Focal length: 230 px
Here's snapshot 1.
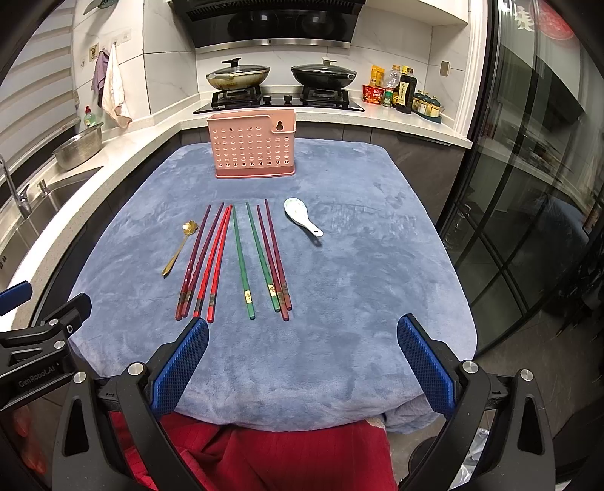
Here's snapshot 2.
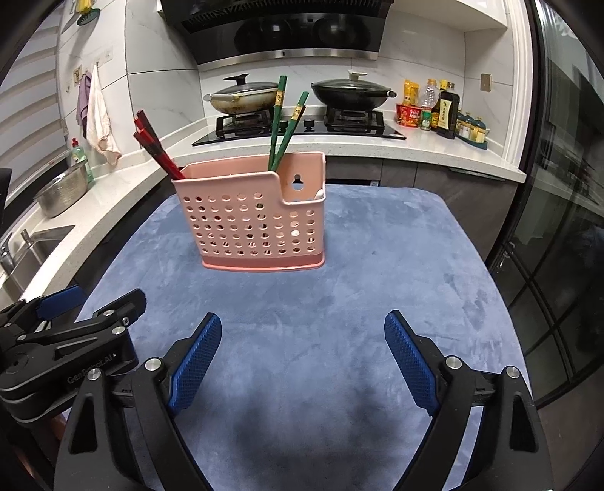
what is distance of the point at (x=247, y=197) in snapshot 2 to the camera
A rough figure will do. About 251 mm.
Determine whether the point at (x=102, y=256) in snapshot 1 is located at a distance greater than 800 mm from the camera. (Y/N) N.
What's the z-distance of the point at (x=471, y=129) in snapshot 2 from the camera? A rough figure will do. 750 mm from the camera.
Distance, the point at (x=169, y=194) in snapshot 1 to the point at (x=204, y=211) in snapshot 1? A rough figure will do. ~133 mm
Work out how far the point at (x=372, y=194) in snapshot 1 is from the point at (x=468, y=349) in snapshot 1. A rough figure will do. Estimated: 356 mm.
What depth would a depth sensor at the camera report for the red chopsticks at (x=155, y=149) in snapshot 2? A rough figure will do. I'd estimate 200 mm.
